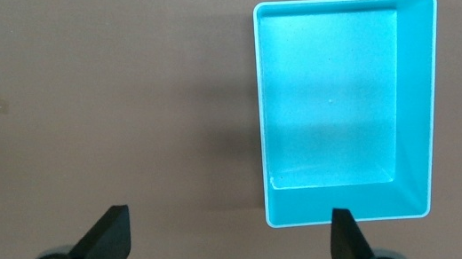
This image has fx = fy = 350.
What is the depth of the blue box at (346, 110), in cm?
52.4
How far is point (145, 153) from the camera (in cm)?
57.8
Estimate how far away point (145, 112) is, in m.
0.565
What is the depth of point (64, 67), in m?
0.550
